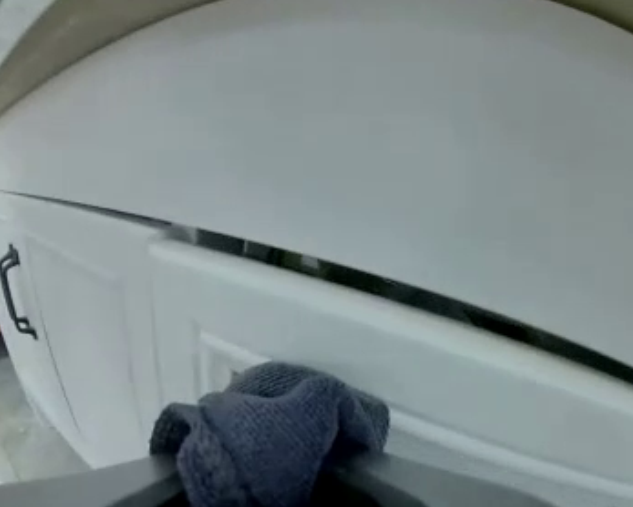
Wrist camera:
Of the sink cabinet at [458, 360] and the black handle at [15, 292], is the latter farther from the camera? Yes
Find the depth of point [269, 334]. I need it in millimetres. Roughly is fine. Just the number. 99
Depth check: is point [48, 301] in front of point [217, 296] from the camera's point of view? No
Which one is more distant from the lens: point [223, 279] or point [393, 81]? point [223, 279]
